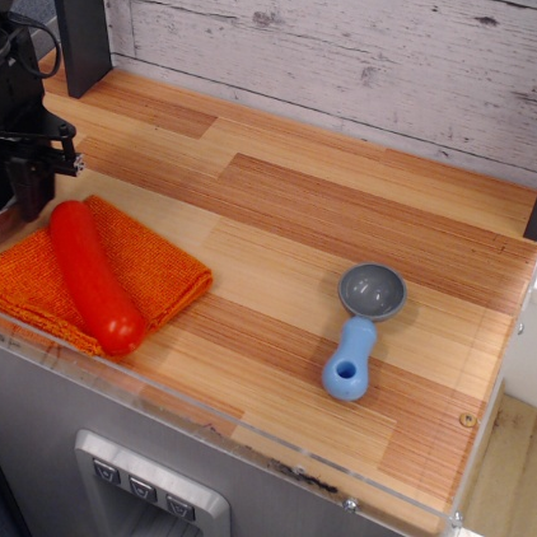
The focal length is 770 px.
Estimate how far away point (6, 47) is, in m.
0.402
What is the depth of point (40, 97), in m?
0.448
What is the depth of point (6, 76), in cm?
41.7
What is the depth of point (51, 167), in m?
0.438
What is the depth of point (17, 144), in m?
0.445
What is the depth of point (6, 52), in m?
0.403
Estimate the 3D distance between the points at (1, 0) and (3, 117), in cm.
6.3
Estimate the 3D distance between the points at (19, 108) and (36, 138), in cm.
2.5
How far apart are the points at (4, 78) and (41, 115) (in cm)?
3.0
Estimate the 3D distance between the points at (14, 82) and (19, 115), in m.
0.020
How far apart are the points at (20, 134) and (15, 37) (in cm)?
5.2
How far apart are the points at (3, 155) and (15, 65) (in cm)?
5.4
